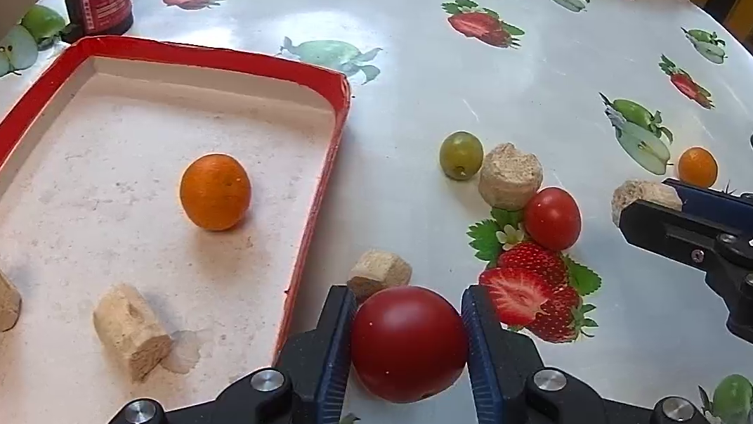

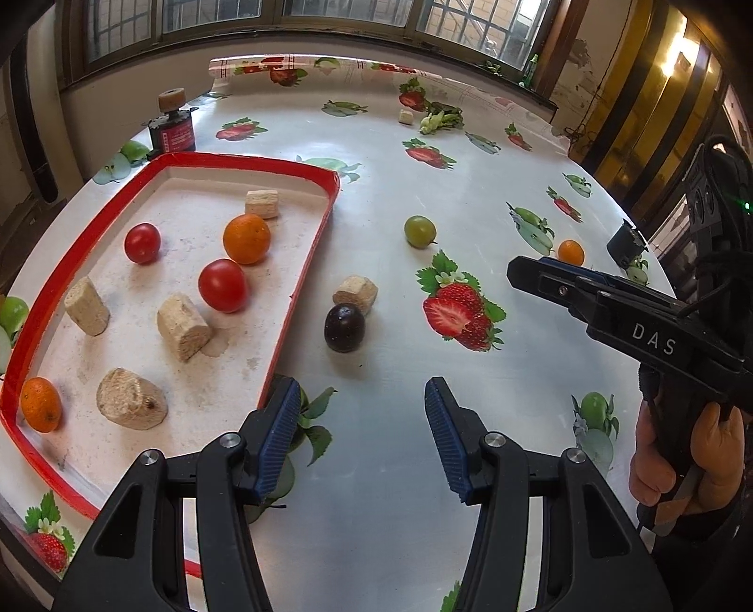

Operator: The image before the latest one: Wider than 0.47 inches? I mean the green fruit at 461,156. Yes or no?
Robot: Yes
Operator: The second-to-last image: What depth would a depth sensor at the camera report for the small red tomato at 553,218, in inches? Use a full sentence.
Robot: The distance from the camera to the small red tomato at 553,218 comes out to 8.6 inches.
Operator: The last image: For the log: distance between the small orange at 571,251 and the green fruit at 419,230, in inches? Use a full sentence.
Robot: The small orange at 571,251 and the green fruit at 419,230 sit about 7.7 inches from each other.
